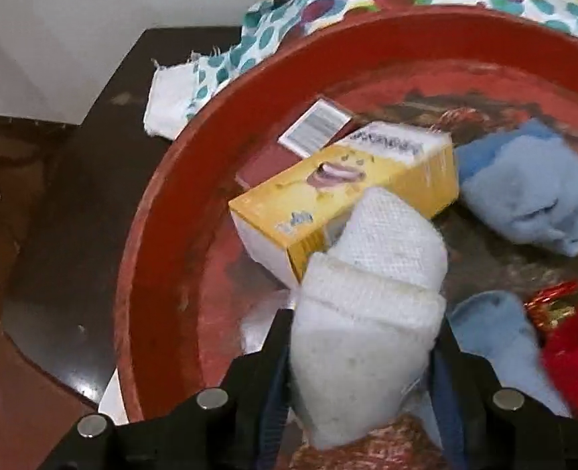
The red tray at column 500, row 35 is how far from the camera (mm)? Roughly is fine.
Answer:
204 millimetres
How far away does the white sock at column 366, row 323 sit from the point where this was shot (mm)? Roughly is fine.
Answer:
98 millimetres
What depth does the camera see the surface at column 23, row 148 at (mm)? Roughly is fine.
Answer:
1193 millimetres
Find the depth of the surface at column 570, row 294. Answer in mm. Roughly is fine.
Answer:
151 millimetres
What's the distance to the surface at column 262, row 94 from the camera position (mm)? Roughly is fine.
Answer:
223 millimetres
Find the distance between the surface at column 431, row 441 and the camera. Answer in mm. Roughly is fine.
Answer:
158 millimetres
